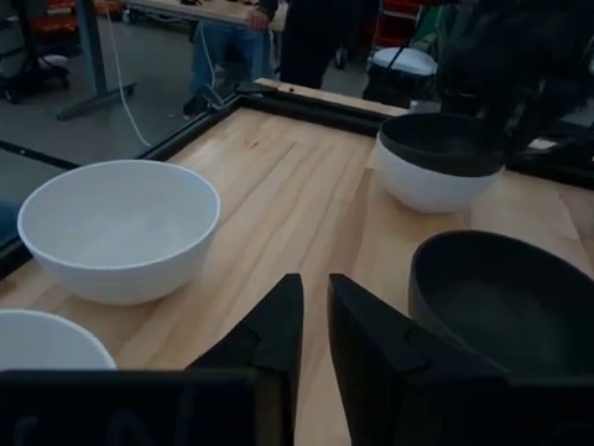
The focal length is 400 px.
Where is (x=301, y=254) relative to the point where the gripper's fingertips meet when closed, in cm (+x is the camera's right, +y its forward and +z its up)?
(-0.3, 30.7, -1.2)

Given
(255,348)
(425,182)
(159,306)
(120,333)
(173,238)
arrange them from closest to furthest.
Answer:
(255,348) < (120,333) < (159,306) < (173,238) < (425,182)

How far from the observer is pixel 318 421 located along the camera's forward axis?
0.899 feet

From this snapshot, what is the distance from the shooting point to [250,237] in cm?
42.9

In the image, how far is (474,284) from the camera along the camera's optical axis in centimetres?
35.5

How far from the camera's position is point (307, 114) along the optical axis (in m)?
0.713

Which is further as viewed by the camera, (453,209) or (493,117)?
(453,209)

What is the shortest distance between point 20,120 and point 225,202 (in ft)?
9.846

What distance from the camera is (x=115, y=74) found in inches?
139.91

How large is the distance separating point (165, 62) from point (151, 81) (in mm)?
612

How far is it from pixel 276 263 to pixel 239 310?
0.238 feet

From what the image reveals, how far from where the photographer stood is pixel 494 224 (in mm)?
511

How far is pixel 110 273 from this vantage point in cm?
26.3

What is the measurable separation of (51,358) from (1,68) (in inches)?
145.47

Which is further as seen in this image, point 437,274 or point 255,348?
point 437,274

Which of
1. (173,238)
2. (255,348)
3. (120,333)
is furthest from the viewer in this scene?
(173,238)

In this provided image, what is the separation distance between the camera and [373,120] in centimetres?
73.0

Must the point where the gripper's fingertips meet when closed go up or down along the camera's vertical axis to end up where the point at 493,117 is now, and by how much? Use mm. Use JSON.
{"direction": "up", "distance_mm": 123}

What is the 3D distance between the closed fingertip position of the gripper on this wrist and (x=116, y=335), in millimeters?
255

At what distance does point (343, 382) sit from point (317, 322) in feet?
0.855

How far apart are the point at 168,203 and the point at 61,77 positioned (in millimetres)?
3711

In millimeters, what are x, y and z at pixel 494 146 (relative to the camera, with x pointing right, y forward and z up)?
(207, 427, 80)

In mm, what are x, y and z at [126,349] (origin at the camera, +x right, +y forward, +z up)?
(-129, 297, -96)

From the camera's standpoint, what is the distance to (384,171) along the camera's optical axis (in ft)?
1.644

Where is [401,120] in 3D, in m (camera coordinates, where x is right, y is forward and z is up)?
(0.140, 0.545, 0.137)

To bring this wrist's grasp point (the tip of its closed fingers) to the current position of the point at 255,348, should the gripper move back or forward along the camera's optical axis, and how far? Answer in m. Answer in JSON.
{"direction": "back", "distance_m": 0.045}
